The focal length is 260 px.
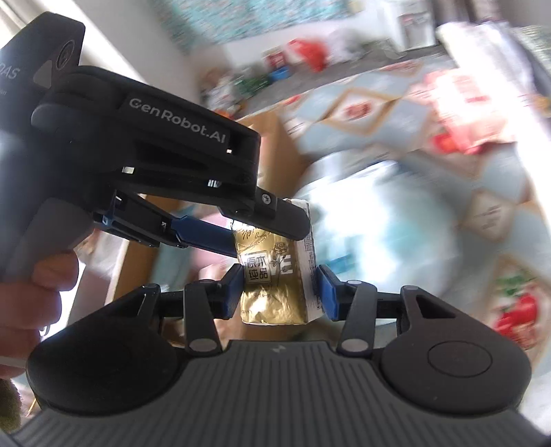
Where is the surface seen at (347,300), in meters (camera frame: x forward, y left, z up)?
(0.093, -0.027, -0.033)

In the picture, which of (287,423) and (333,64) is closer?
(287,423)

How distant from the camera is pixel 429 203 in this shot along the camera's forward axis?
0.751ft

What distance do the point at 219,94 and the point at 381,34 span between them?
1.22 metres

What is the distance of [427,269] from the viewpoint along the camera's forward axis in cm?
21.4

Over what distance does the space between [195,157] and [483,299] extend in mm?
339

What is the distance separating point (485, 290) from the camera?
231 mm

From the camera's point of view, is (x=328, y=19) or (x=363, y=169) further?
(x=328, y=19)

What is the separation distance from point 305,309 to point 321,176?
0.23 metres

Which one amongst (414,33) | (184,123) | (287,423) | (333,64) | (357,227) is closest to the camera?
(287,423)

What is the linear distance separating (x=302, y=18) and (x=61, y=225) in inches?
69.80

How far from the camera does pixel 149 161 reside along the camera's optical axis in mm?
83

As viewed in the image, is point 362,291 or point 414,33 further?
point 414,33

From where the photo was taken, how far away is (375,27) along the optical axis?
4.169 ft

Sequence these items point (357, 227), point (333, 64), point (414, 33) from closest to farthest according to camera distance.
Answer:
point (357, 227)
point (414, 33)
point (333, 64)

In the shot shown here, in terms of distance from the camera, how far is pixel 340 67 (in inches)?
56.82

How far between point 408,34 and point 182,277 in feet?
5.34

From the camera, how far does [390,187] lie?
24.2 cm

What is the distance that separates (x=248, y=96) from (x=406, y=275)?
171.4 centimetres

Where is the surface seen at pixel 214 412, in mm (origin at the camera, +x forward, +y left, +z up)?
(36, 12, -37)

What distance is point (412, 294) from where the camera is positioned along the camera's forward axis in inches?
3.12

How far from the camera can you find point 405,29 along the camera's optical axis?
104.7 cm

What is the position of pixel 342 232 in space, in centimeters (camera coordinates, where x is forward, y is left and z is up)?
(26.6, -6.7, -1.9)
